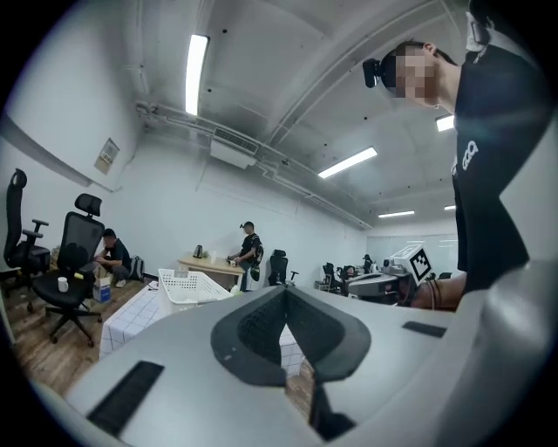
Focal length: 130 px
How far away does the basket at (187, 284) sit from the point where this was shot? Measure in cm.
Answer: 61.2 centimetres
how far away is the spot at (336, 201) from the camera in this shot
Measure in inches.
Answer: 173.3 inches
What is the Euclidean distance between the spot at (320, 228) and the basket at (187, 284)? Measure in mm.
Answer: 4032 millimetres
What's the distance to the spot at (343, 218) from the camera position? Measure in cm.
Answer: 495.2 centimetres
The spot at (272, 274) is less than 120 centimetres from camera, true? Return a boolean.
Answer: false
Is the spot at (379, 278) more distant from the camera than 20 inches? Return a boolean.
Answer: false
